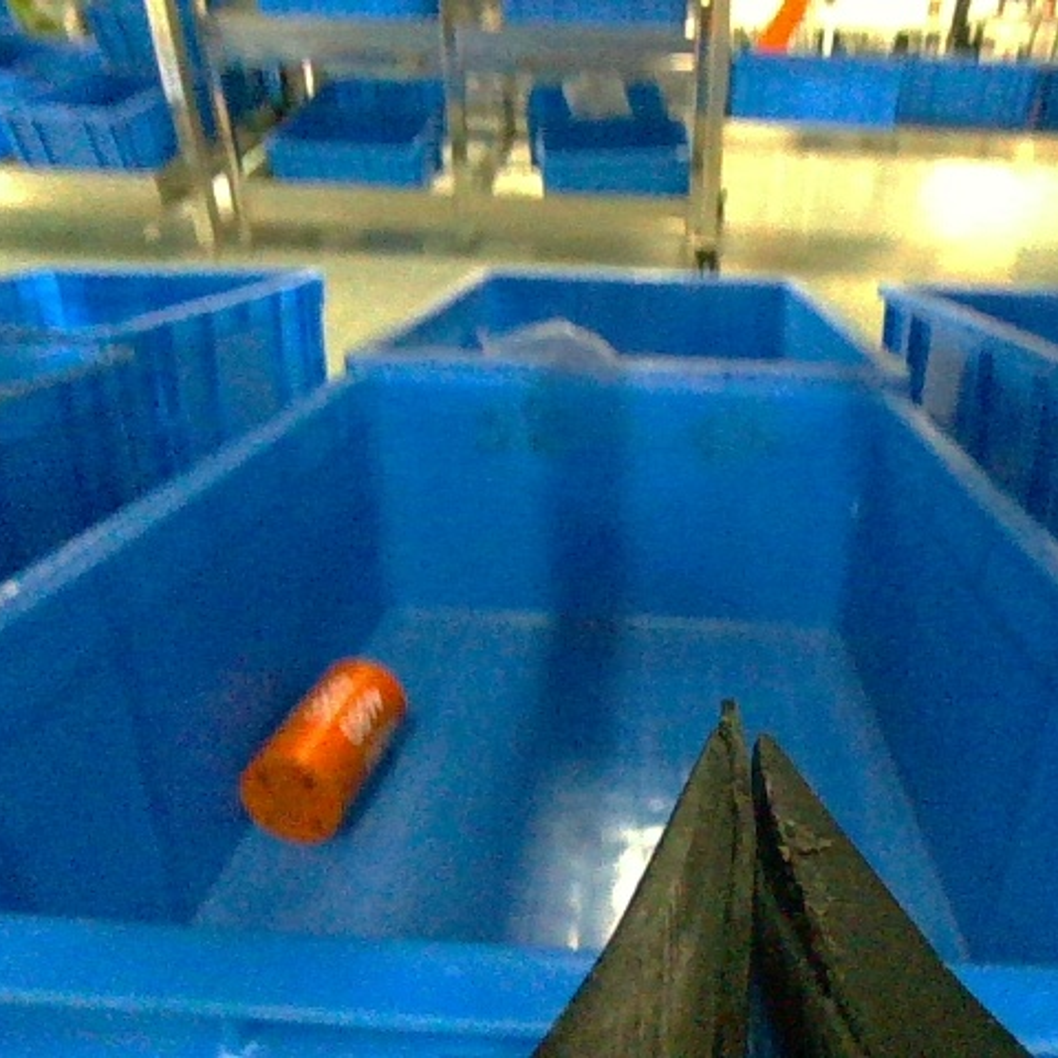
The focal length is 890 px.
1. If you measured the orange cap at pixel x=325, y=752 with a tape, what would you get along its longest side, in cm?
9.0
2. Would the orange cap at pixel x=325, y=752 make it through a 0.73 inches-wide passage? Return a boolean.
False
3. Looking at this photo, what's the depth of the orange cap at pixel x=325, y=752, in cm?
37.5
